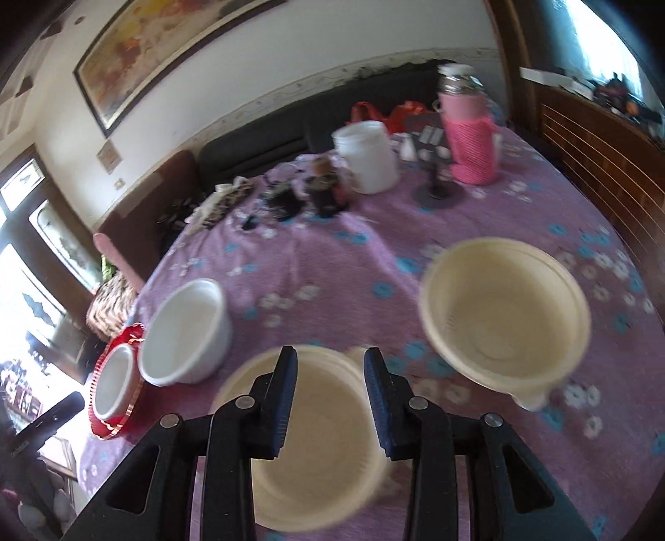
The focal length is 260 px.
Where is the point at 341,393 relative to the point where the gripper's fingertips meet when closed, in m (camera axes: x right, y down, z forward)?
(0.009, 0.050, 0.064)

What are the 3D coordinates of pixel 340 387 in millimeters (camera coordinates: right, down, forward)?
(9, 80, 193)

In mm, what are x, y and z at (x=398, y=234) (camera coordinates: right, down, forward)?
(87, -65, 306)

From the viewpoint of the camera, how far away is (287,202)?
1.391 feet

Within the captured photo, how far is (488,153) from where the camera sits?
0.277 m

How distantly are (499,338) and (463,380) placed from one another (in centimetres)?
5.0

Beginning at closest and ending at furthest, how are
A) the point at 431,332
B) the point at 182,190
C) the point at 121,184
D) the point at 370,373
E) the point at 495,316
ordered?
1. the point at 370,373
2. the point at 431,332
3. the point at 495,316
4. the point at 182,190
5. the point at 121,184

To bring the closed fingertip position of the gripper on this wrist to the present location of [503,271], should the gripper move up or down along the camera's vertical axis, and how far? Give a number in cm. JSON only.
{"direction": "up", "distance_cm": 5.0}

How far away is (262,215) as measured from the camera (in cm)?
49.5

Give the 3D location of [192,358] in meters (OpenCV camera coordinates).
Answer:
(-0.136, 0.072, 0.223)

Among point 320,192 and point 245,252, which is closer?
point 320,192

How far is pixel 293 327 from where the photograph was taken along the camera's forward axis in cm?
27.9

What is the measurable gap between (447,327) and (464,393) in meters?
0.060

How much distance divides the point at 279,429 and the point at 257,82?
1842 millimetres

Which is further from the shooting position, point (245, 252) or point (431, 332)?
point (245, 252)

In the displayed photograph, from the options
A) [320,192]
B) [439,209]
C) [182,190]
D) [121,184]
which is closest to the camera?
[439,209]

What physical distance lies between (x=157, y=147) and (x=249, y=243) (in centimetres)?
200.8

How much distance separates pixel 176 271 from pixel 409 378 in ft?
1.648

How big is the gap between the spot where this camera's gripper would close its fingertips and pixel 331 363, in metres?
0.062

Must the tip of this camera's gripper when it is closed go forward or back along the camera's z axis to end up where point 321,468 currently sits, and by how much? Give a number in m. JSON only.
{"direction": "forward", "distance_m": 0.039}

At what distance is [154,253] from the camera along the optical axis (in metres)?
1.272

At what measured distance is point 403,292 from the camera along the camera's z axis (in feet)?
0.843

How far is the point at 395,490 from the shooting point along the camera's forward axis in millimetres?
142

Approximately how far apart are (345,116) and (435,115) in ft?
3.672

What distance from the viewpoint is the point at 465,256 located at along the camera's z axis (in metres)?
0.203

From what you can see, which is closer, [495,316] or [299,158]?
[495,316]

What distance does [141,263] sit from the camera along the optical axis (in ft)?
3.908
